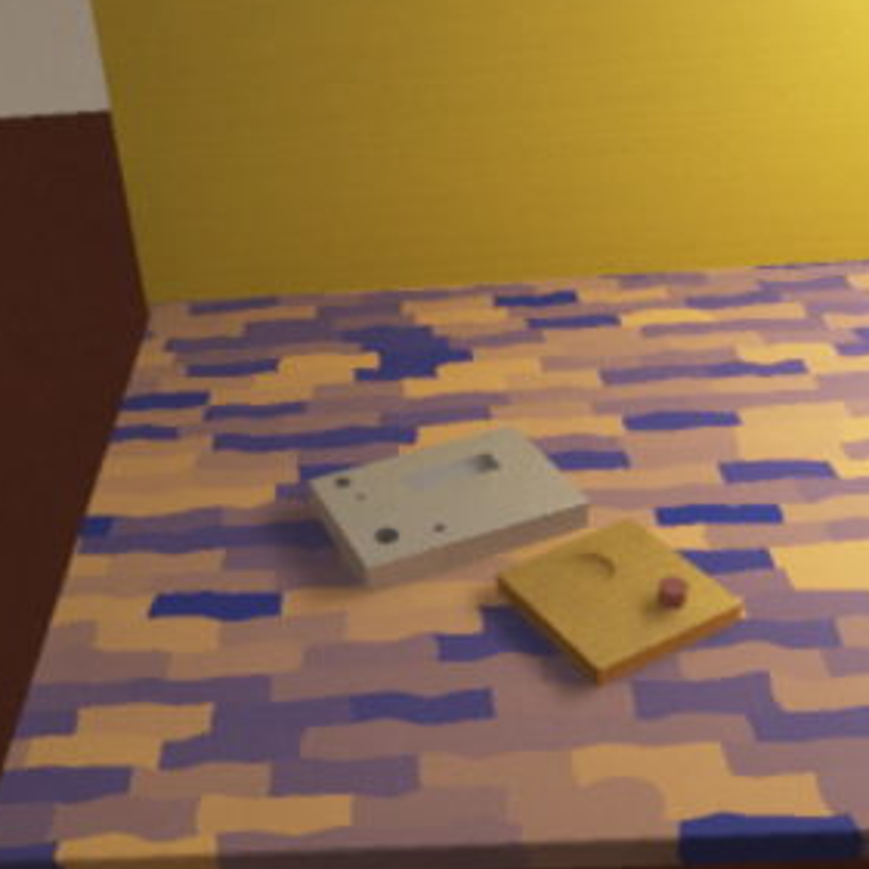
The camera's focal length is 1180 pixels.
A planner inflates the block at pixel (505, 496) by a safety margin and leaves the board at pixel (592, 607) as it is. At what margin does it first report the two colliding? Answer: 2.8cm.
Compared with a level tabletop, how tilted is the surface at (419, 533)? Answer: 2°.
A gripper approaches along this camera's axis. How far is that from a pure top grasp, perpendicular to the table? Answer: 57°.
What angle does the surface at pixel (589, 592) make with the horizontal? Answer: 7°.
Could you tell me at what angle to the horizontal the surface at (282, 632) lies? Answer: 0°.
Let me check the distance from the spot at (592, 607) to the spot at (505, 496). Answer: 15.5cm.
